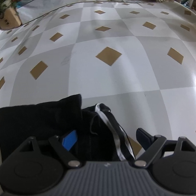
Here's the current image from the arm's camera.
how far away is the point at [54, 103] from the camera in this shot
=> 6.4 in.
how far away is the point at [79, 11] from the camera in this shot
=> 17.0 in.
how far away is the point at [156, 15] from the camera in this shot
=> 14.8 in.
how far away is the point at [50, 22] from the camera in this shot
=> 16.6 in.
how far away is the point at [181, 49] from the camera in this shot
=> 9.2 in.
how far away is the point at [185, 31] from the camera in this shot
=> 11.0 in.
